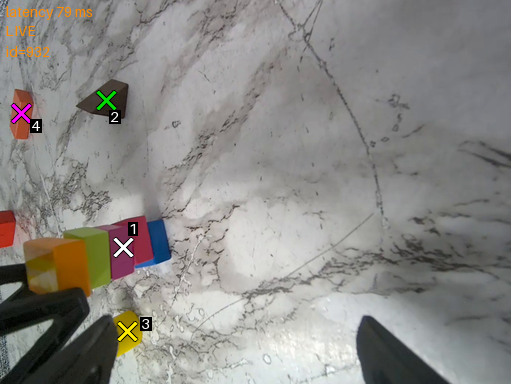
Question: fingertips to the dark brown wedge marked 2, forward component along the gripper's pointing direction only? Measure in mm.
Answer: 150

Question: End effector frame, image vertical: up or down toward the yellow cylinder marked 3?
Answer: down

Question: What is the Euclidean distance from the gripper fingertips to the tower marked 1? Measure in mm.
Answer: 100

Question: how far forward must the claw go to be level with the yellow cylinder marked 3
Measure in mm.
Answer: 79

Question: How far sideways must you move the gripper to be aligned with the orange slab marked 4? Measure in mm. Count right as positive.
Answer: -299

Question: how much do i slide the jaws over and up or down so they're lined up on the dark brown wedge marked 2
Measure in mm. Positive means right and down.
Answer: (-104, -57)

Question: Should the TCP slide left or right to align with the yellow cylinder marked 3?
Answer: left

